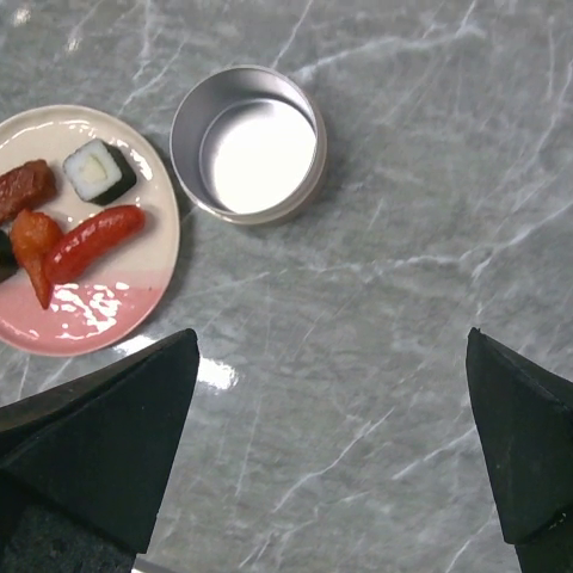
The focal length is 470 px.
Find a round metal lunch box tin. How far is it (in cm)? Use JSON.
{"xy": [247, 137], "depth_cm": 38.8}
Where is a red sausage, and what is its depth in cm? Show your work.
Location: (96, 235)
Opposite edges: (45, 276), (136, 207)
Span in the image = sqrt((136 - 45)**2 + (276 - 207)**2) = 114 px
Actual span ~ 9.2 cm
Distance from the camera = focal length * actual span / span in the image = 470 * 9.2 / 114 = 37.9 cm
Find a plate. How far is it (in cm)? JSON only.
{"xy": [93, 310], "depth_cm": 39.1}
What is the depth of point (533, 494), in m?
0.10
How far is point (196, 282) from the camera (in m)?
0.39
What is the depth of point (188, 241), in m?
0.40
